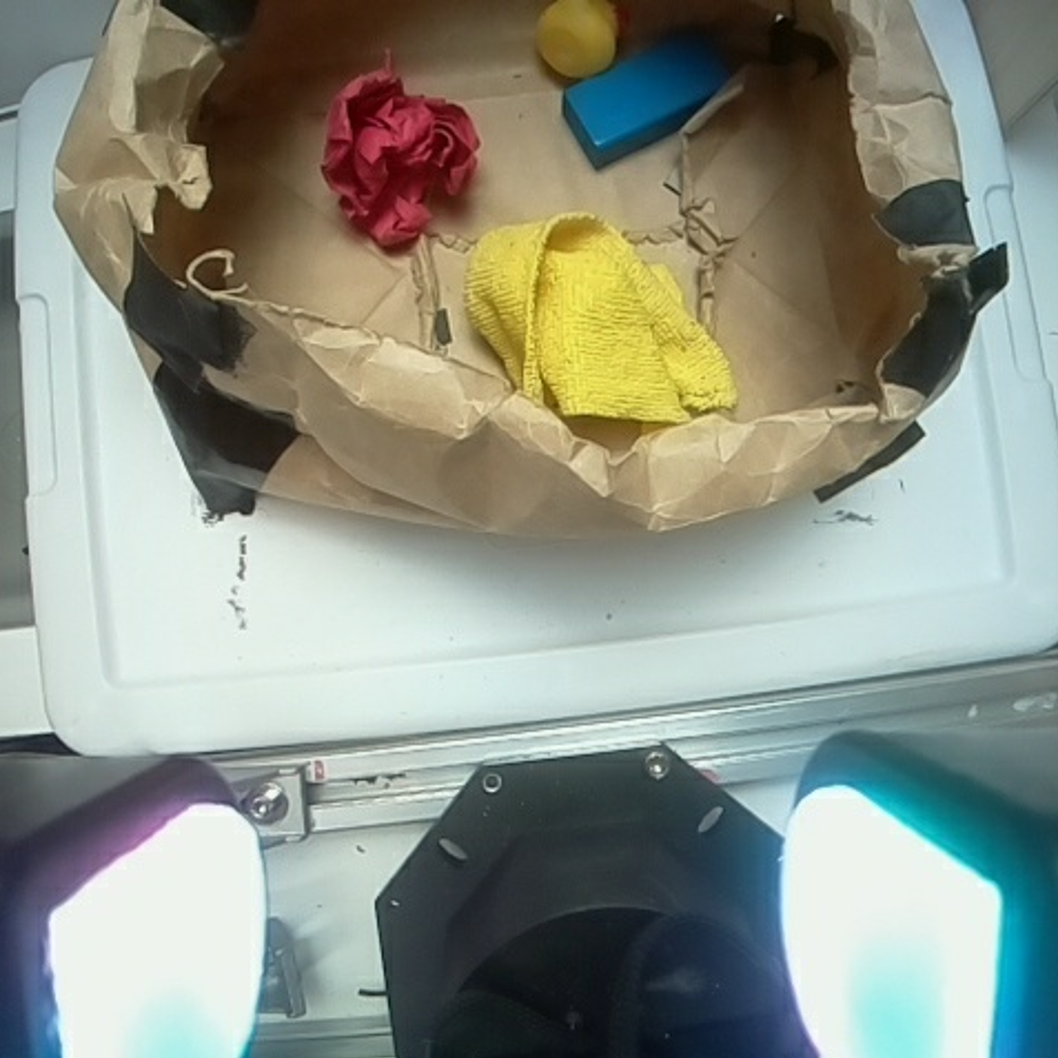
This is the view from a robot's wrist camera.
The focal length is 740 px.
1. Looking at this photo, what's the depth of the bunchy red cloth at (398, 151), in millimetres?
247 mm.
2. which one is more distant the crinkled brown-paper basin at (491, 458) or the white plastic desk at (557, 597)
The white plastic desk.
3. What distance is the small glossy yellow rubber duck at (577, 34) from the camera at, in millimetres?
265 mm.
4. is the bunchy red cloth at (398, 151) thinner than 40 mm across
Nope.
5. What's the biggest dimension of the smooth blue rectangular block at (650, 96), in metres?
0.07 m.
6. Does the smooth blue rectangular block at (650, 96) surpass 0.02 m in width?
Yep.
